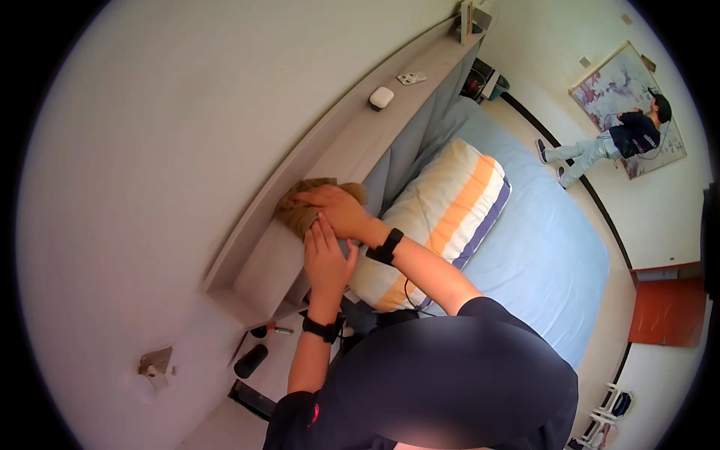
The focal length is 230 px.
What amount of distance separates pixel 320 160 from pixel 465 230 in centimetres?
60.3

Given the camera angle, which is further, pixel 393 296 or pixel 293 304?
pixel 393 296

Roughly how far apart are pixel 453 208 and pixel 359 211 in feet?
1.657

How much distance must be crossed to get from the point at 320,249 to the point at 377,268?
360 millimetres

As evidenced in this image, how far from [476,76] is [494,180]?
87.3 centimetres

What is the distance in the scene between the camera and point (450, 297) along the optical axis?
1.179ft

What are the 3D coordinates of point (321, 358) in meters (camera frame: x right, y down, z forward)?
(-0.084, 0.212, 0.373)

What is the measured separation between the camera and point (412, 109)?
50.3 cm

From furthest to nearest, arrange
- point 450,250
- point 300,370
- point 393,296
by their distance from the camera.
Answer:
point 450,250
point 393,296
point 300,370

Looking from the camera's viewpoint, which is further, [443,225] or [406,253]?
[443,225]

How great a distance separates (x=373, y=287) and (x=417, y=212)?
310 mm

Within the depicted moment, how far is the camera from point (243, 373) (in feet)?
1.996

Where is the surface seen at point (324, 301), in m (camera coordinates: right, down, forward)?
(-0.076, 0.104, 0.390)

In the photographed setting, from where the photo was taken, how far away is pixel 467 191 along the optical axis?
0.806m

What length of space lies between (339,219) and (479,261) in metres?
0.791

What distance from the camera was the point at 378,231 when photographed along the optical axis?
0.433 meters

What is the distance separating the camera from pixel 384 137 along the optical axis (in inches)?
19.15

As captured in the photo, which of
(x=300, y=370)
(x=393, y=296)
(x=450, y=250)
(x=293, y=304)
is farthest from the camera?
(x=450, y=250)

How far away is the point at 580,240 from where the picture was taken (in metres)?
1.116

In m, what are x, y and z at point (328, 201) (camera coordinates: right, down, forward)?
(-0.072, -0.074, 0.419)

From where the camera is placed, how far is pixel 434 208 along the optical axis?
808 millimetres

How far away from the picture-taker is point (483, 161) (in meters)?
0.823
